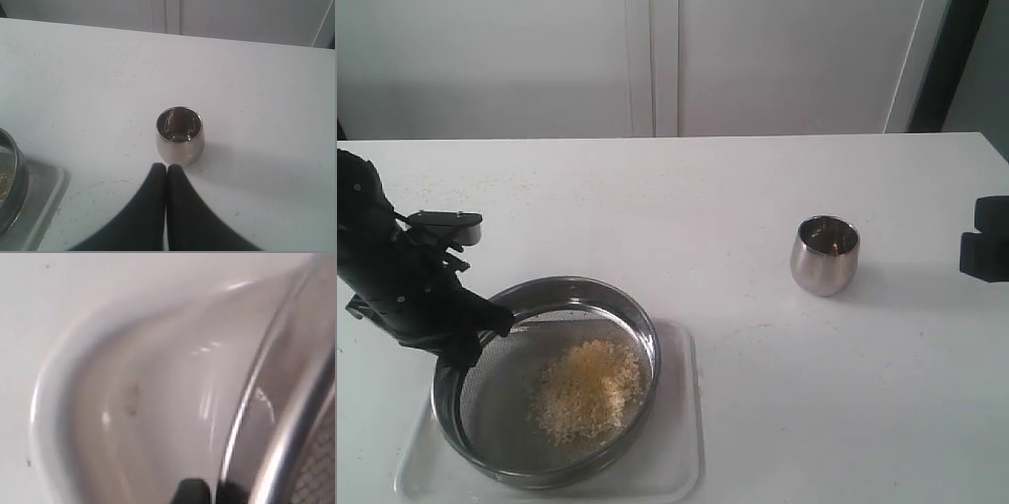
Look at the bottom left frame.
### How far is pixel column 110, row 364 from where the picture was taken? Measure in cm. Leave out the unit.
13.6

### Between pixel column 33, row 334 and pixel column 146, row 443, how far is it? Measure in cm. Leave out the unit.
3.6

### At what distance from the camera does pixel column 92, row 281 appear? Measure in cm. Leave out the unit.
13.3

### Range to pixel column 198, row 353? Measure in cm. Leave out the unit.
13.7

